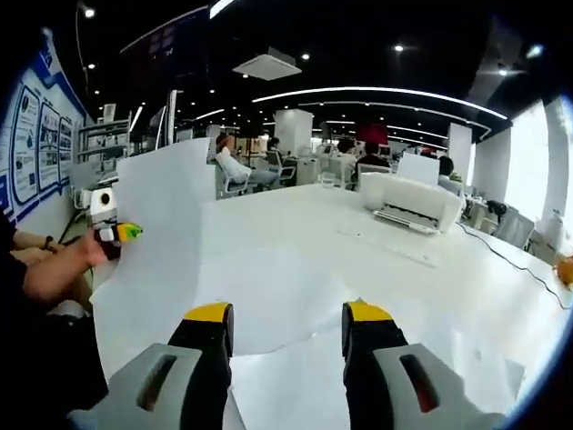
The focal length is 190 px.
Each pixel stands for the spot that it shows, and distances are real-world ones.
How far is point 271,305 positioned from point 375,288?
0.578ft

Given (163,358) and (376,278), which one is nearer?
(163,358)

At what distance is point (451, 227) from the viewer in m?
0.597

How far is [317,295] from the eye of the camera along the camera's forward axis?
0.893 feet

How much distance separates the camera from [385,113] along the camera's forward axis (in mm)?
4578

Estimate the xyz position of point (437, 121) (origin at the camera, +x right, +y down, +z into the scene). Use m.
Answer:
(4.408, -2.782, 3.810)

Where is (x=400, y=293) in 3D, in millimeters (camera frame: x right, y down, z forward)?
(197, 134, 268)

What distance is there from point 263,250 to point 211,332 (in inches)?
12.72

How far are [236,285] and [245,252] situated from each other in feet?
0.341

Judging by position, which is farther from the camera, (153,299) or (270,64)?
(270,64)

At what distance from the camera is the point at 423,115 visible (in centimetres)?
384.7

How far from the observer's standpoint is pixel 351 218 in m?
0.615

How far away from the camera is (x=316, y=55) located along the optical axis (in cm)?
243.0

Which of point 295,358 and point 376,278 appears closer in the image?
point 295,358

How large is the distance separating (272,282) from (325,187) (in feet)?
2.839

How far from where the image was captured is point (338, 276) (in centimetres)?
31.7

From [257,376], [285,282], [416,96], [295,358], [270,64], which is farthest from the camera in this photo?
[416,96]

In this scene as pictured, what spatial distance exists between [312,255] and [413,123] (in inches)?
246.68

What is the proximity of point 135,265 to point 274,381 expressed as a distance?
1.044 ft

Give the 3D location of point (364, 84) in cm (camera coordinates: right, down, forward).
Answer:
(164.3, -279.2, 312.6)

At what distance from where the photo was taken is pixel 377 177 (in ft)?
2.143

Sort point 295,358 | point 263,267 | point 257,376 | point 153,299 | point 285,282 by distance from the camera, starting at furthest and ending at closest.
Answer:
point 263,267, point 285,282, point 153,299, point 295,358, point 257,376

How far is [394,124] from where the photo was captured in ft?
15.533
